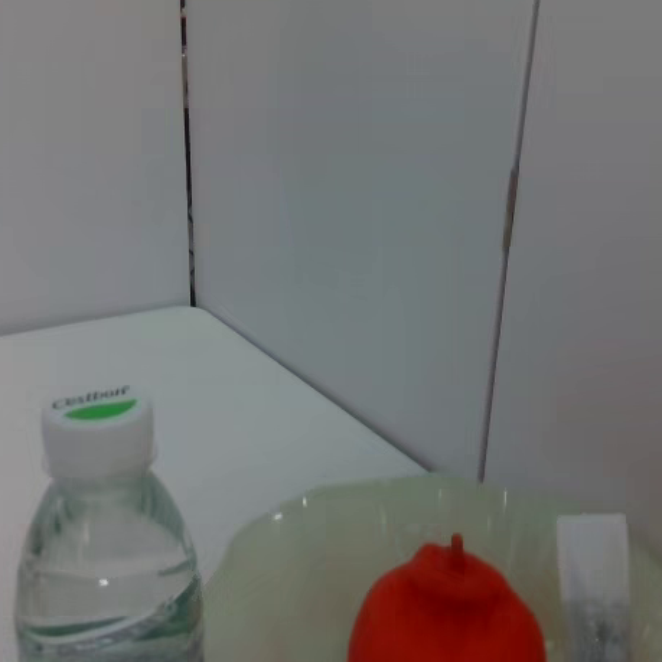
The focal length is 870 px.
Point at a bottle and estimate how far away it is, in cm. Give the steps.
Pixel: (107, 579)
Endpoints: (32, 524), (183, 524)
Size in the image = 183 - 32 = 151 px
Actual size ≈ 4.6 cm
Distance from the camera = focal length · actual size / size in the image = 870 · 4.6 / 151 = 26.5 cm
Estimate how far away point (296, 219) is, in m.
0.663
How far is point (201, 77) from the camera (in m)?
0.738
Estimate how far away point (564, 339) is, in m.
0.464
